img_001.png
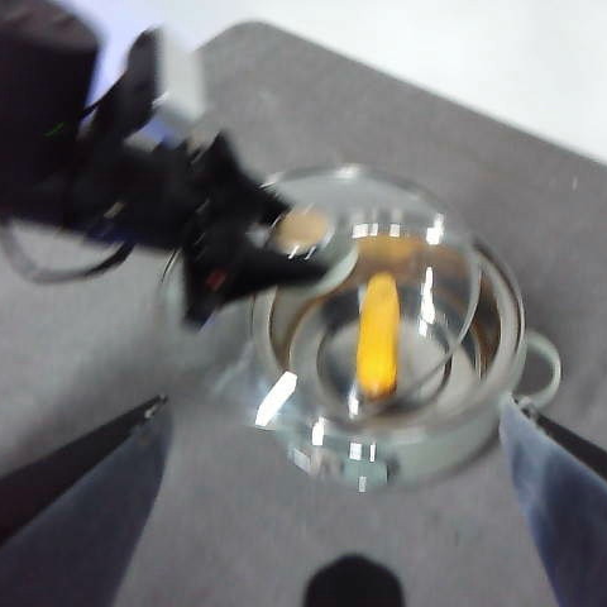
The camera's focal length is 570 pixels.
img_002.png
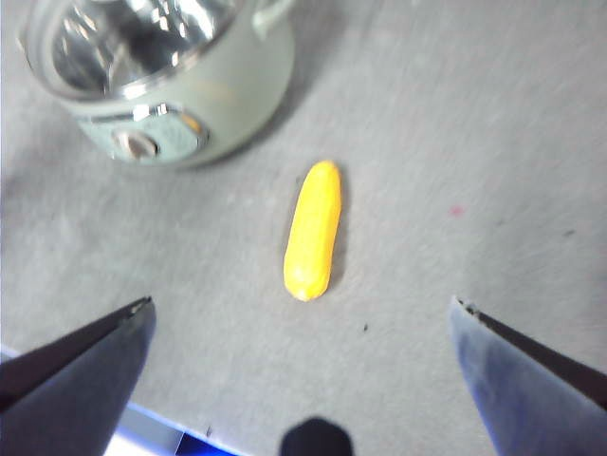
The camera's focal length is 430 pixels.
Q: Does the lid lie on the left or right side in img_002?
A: left
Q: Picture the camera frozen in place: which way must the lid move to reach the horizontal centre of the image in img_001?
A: left
